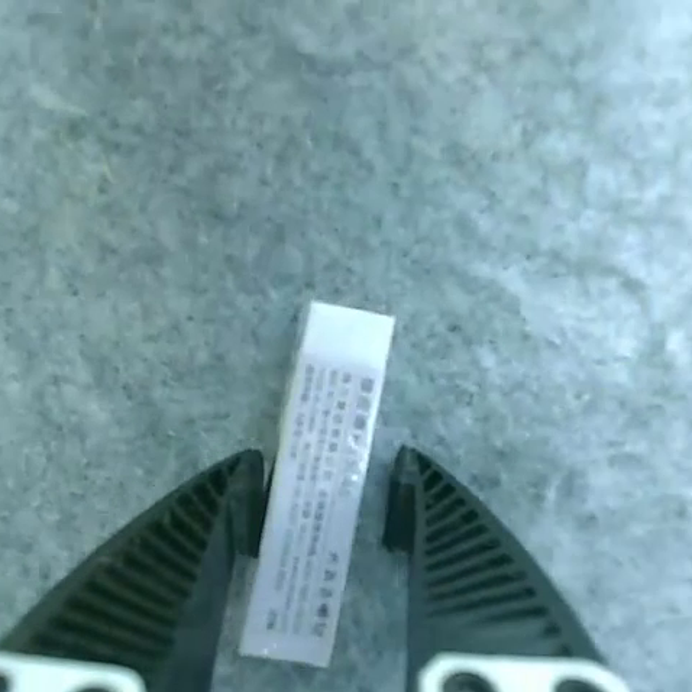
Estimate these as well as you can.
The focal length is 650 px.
To grasp the white printed tag, what opening width is needed?

1.6 cm

Where along the depth axis is the white printed tag, counting from the camera?

11.4 cm

What's the real length of the white printed tag, longest dimension?

6.5 cm

